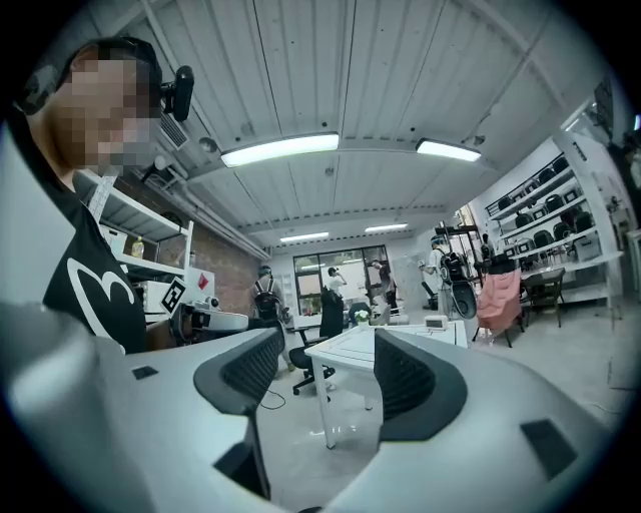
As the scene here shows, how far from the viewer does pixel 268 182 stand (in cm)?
227.9

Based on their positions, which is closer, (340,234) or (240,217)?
(240,217)

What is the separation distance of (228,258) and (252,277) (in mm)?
1327

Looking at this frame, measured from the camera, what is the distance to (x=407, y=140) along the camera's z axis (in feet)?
5.457

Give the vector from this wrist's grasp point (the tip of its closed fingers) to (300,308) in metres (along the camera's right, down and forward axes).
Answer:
(-0.644, 1.654, 4.743)

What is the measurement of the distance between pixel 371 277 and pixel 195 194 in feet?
16.919

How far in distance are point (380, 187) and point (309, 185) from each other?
4.563 ft

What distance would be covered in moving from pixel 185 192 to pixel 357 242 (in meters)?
4.803

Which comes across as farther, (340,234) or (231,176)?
(340,234)

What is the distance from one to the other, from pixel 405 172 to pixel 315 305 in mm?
4379

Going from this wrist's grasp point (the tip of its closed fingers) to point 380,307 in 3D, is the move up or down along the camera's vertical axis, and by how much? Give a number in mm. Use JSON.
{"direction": "down", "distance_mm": 840}

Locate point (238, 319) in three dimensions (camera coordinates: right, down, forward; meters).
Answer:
(-0.124, 0.095, 0.204)

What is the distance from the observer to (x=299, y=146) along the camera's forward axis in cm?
133.2

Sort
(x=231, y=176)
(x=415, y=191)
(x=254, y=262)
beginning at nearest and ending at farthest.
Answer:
1. (x=231, y=176)
2. (x=415, y=191)
3. (x=254, y=262)

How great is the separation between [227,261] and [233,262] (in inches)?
10.26

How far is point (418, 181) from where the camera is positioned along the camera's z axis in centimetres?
257.5

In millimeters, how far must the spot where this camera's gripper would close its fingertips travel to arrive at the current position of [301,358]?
1664

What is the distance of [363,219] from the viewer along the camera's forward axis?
3.592 metres

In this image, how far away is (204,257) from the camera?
2381 mm

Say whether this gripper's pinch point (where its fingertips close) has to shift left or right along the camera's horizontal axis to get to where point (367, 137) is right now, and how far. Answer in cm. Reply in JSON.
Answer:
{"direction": "right", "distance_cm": 61.9}

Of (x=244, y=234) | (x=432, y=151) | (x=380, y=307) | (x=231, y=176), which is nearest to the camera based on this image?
(x=432, y=151)

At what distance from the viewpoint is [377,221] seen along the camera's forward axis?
4304mm

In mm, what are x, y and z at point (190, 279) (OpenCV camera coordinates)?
(-1455, 251, 1384)

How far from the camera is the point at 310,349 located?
0.828m

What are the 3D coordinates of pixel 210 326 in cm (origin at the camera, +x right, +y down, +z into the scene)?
(-17.1, 10.8, 19.3)

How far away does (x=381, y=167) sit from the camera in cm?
221.4

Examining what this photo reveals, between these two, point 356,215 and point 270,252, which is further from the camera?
point 270,252
